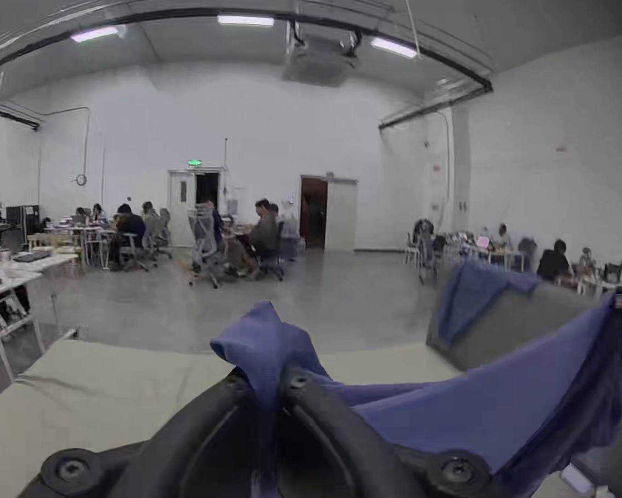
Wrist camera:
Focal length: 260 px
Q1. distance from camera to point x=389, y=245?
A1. ~8023 mm

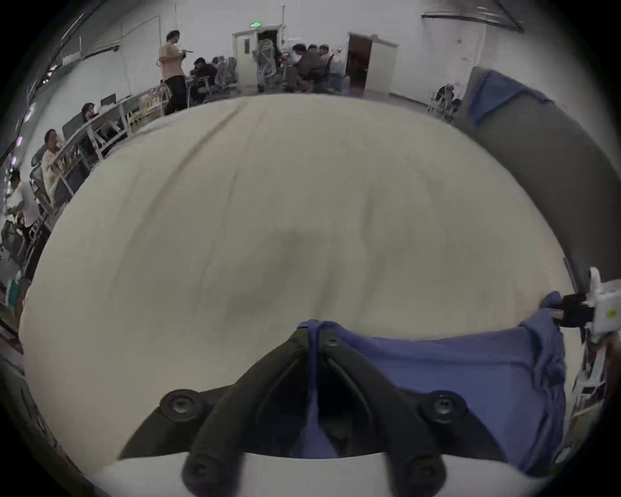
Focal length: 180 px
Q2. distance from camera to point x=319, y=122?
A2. ~412 mm

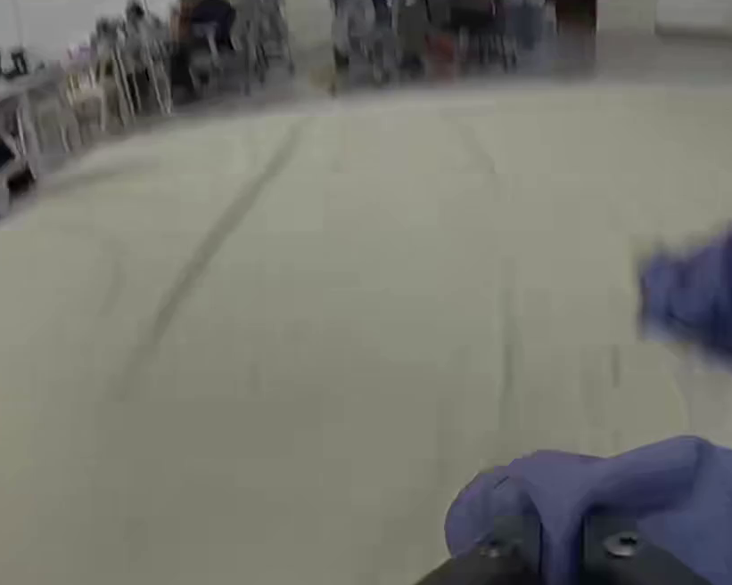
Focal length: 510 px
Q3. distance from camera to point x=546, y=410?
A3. ~306 mm

